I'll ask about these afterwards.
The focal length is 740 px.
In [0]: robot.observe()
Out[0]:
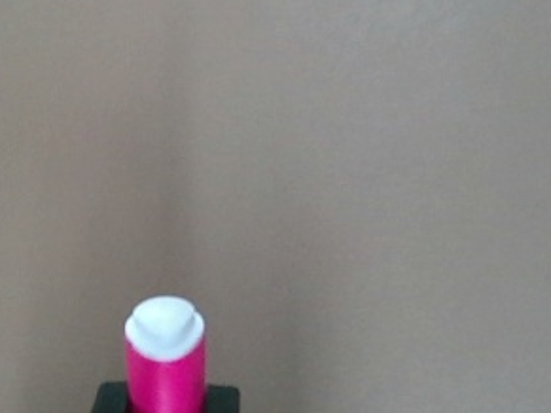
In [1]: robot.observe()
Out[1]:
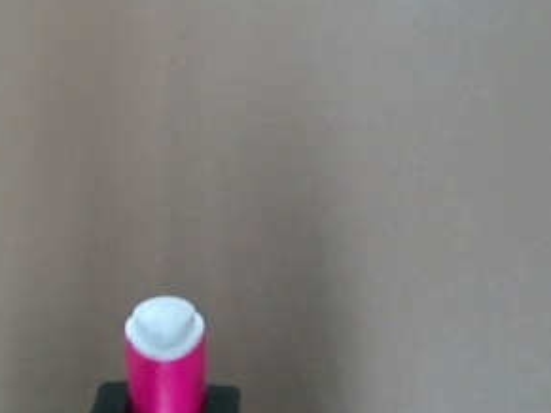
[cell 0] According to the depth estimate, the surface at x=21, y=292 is 36.8 cm from the camera.
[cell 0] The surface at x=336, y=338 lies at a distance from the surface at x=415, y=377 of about 3.9 cm.
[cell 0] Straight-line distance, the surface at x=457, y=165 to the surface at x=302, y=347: 12.0 cm.
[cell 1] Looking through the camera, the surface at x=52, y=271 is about 31.2 cm away.
